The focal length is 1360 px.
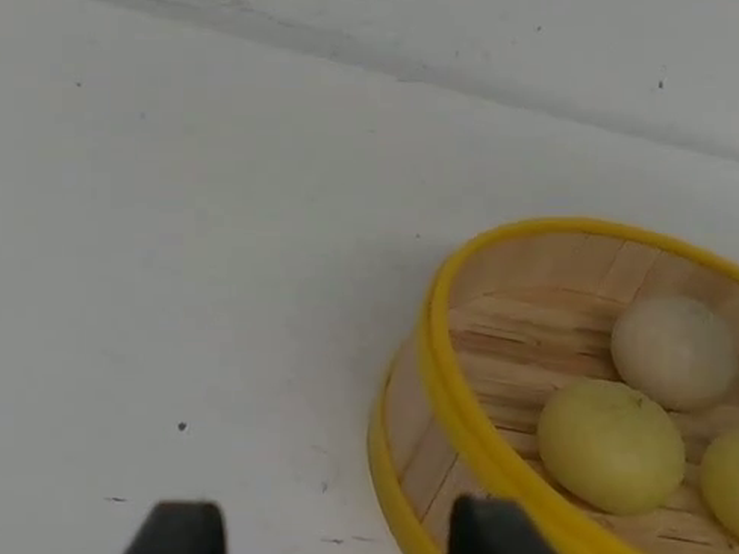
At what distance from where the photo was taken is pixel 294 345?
22.26 inches

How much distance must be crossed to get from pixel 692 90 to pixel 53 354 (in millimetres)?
477

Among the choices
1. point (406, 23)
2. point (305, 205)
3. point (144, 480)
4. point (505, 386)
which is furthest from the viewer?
point (406, 23)

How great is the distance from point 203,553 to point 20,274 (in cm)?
45.4

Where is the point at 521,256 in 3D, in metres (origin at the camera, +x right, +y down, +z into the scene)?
(0.066, -0.009, 0.598)

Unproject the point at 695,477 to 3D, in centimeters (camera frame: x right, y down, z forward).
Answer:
(12.6, 7.8, 54.3)

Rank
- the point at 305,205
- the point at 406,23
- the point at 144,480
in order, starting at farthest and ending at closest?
1. the point at 406,23
2. the point at 305,205
3. the point at 144,480

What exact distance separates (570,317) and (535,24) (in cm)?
24.6

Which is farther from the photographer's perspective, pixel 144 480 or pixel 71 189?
pixel 71 189

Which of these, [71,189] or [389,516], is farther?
[71,189]

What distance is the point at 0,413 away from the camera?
47.6 centimetres

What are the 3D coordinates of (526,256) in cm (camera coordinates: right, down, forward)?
(6.8, -0.9, 60.1)

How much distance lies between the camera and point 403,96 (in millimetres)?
783

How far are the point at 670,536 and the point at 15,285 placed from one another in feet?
0.87

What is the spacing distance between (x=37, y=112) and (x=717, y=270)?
320mm

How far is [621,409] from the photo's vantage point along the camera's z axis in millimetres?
511

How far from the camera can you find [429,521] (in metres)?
0.48

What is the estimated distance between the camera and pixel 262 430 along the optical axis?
0.52 metres

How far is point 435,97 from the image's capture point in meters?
0.80

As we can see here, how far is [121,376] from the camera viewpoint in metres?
0.51

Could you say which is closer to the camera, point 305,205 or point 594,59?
point 305,205

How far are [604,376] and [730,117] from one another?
0.33 metres

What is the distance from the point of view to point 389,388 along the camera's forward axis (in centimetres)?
52.6
